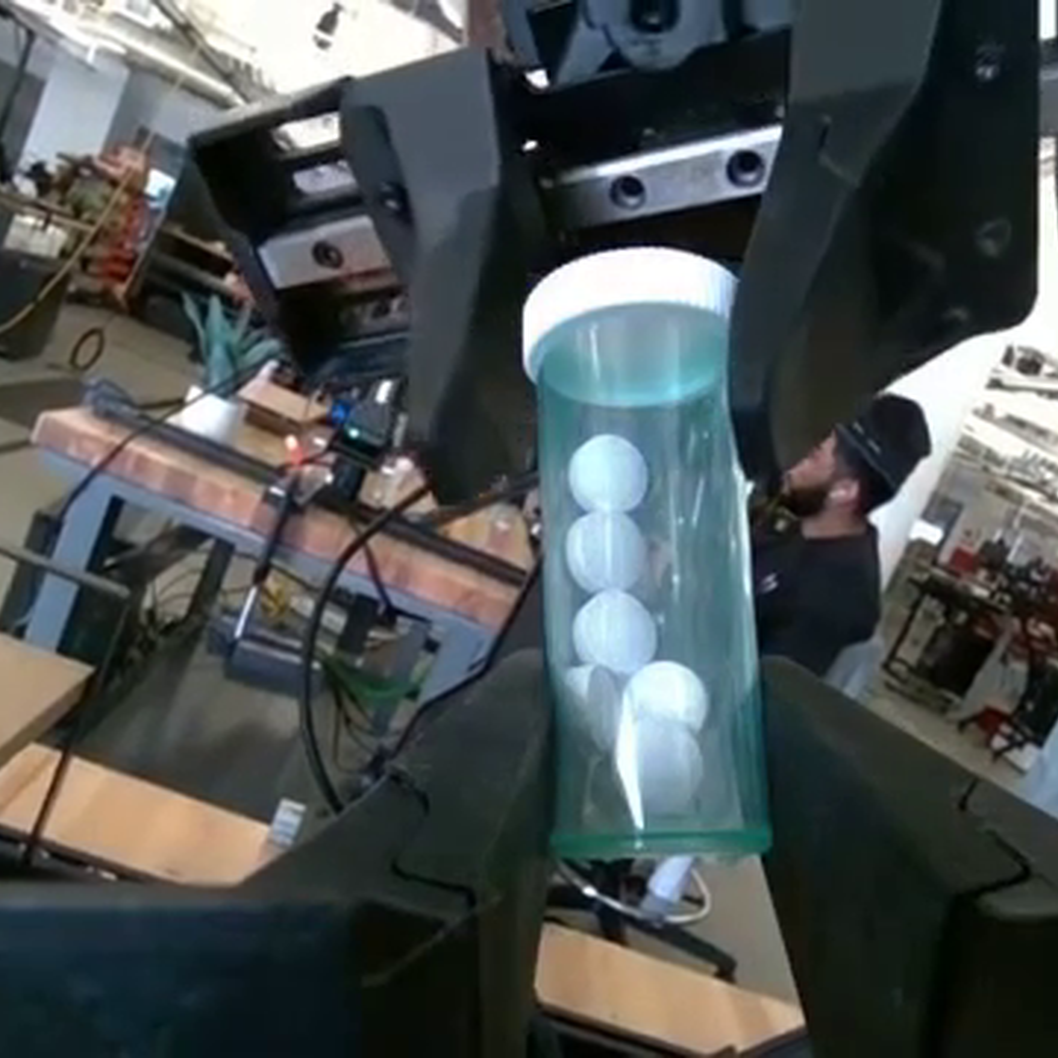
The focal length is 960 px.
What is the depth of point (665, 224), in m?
0.172
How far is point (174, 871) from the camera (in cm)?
49.0
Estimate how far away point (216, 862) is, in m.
0.512
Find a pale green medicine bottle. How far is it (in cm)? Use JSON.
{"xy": [648, 592], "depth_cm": 10.0}
